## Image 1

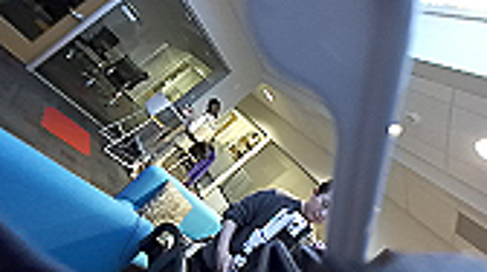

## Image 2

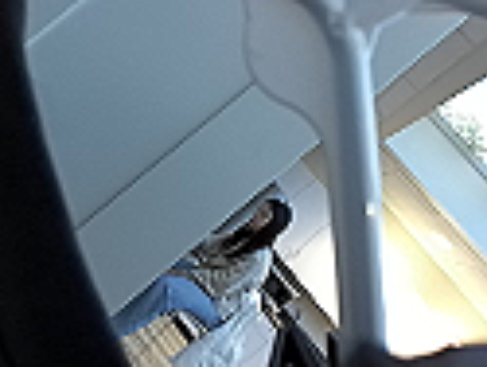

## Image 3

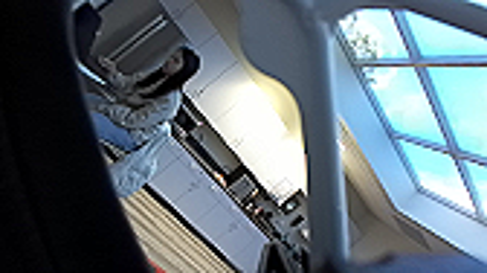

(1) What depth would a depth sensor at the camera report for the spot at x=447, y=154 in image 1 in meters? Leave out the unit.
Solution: 2.46
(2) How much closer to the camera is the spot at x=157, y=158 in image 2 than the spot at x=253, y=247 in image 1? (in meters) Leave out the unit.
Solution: 1.03
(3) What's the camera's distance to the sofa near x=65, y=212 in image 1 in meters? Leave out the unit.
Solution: 0.99
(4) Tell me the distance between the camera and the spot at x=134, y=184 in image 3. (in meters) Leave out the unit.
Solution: 2.06
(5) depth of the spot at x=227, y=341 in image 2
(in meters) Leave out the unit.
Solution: 2.18
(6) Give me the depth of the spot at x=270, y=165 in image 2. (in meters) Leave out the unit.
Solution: 0.43
